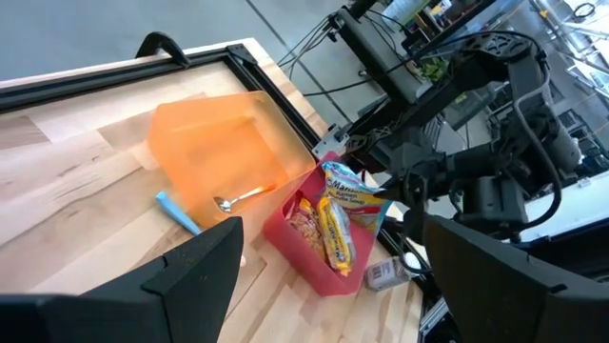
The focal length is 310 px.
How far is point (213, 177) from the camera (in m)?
0.506
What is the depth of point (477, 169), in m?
0.404
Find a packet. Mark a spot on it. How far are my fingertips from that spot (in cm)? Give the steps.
Where the fingertips would meet: pixel (335, 228), depth: about 11.0 cm
Packet: pixel (366, 208), depth: about 58.6 cm
Forward = object depth - fingertip depth = 58.6 - 11.0 = 47.6 cm
Right of the fingertips: about 10.3 cm
Down from the fingertips: about 4.5 cm
Total distance = sqrt(forward^2 + right^2 + down^2) = sqrt(47.6^2 + 10.3^2 + 4.5^2) = 48.9 cm
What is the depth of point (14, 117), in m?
0.356
